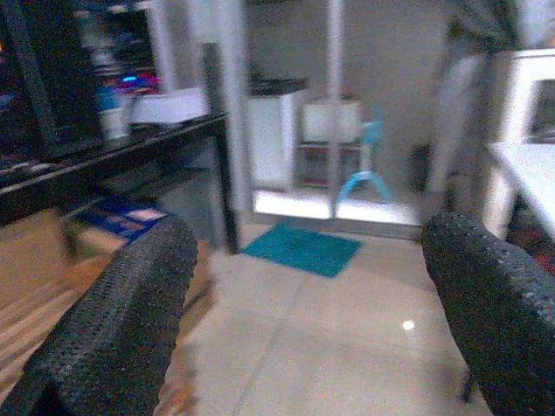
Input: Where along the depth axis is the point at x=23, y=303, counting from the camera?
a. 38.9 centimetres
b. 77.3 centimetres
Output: b
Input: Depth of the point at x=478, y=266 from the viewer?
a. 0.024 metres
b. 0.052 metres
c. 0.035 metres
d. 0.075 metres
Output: d
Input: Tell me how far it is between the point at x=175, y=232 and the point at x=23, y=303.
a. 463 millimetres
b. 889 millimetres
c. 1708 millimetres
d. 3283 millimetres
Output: b
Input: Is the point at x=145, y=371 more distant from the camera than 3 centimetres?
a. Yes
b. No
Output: a
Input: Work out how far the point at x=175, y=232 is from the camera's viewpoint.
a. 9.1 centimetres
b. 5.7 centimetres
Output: a
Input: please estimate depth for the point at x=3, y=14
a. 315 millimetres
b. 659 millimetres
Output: b
